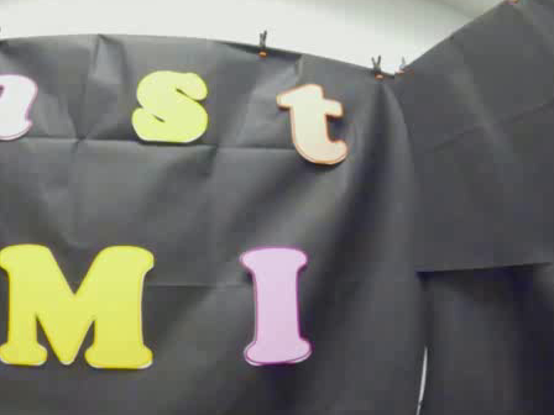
* **the spot at (317, 15) depth estimate:** 1356 millimeters
* **est. distance the spot at (262, 151) to the spot at (87, 335):** 670 millimeters
* **the spot at (357, 126) farther than the spot at (29, 190) by:** 410 millimeters
* **closer to camera (the spot at (419, 263) vs the spot at (87, 335)):** the spot at (87, 335)
* **camera depth of the spot at (58, 3):** 1023 millimeters
* **d(the spot at (58, 3), the spot at (317, 15)):** 908 millimeters
* **depth reading for the spot at (262, 151):** 1038 millimeters
